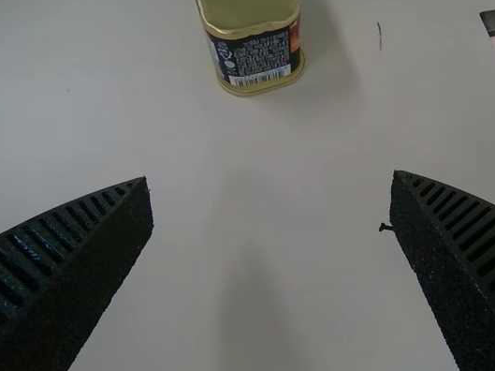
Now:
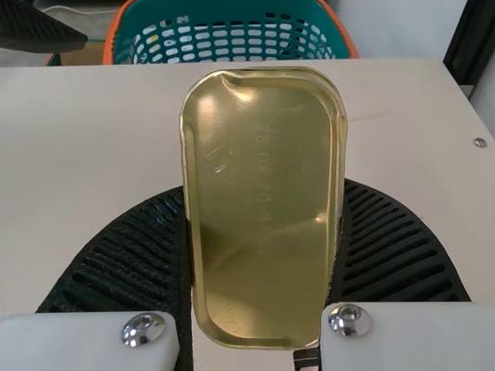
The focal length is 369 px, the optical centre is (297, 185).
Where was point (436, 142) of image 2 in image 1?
out of view
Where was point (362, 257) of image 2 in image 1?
on the gripper
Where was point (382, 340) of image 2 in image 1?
moved
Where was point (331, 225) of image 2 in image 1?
moved
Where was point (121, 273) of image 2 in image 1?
on the gripper
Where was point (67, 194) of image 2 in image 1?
out of view
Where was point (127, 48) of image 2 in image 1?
out of view
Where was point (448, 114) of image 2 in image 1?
out of view
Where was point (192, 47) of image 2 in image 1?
out of view
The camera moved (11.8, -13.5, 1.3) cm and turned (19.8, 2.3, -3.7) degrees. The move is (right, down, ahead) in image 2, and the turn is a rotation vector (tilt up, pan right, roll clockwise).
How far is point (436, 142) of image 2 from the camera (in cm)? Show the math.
In image 1: out of view, so can't triangulate
Depth ≈ 41.5 cm
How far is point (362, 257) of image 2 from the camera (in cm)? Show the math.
In image 1: it moves with the camera, so can't triangulate
Depth ≈ 8.7 cm
